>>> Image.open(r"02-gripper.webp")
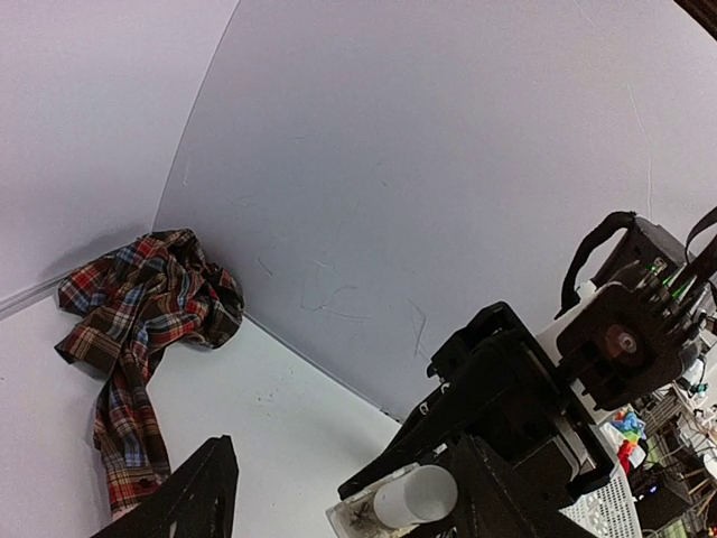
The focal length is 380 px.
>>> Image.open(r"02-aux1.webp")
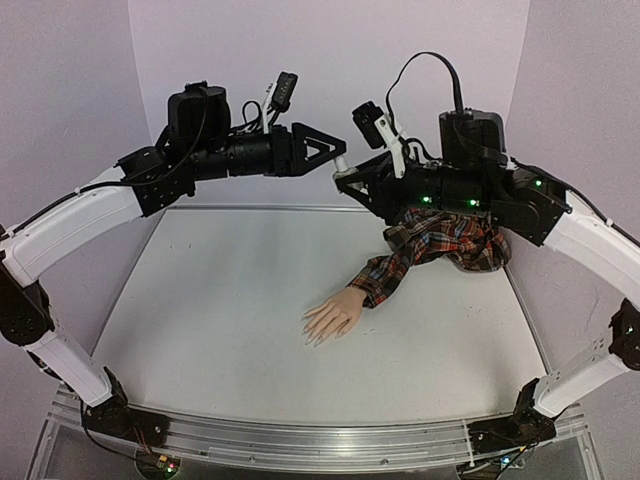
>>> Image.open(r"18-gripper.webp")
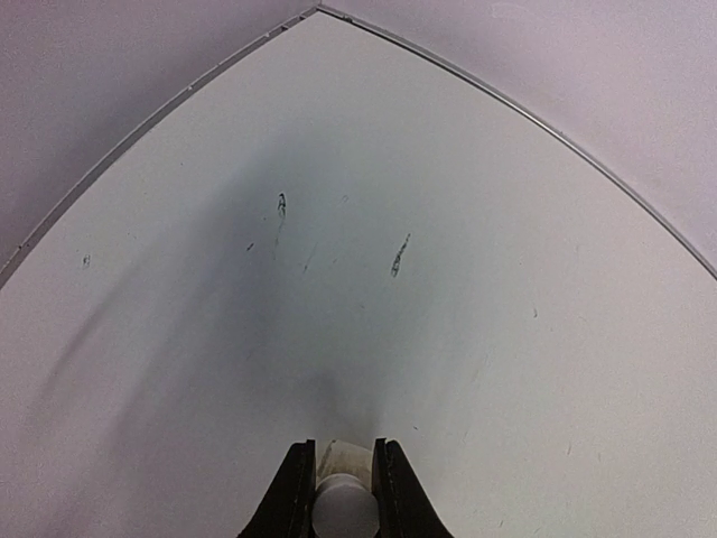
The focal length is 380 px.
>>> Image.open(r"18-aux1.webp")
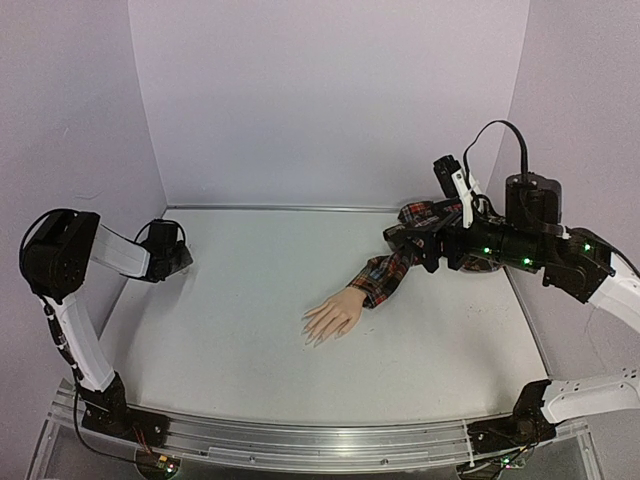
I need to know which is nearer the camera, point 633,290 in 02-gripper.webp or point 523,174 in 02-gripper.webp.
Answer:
point 633,290 in 02-gripper.webp
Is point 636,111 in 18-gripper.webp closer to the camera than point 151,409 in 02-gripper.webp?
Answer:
yes
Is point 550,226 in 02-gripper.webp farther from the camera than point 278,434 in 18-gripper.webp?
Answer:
yes
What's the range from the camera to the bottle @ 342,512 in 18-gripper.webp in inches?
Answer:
2.4
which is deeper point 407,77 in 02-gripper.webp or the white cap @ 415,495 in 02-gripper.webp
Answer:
point 407,77 in 02-gripper.webp
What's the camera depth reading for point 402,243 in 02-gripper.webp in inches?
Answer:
26.0
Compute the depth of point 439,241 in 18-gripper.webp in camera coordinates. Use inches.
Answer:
7.8
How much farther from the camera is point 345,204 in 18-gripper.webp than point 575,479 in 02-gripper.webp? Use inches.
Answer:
2.6
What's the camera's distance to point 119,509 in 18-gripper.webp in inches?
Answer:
4.1
